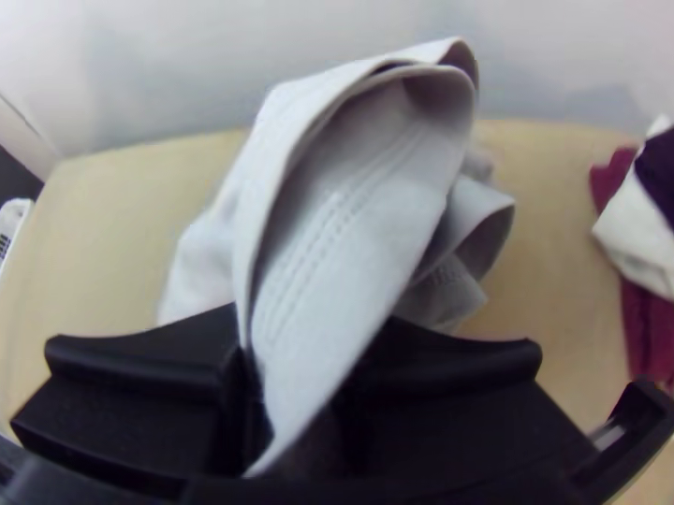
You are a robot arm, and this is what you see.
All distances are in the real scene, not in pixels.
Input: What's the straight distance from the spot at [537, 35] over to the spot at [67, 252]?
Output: About 0.756 m, straight-line.
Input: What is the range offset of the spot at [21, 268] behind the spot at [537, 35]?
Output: Close to 0.129 m.
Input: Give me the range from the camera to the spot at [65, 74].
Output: 0.432 m, roughly.
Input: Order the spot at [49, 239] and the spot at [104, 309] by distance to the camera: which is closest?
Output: The nearer one is the spot at [104, 309].
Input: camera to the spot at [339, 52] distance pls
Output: Estimated at 0.381 m.
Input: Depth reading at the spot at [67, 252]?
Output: 0.381 m.
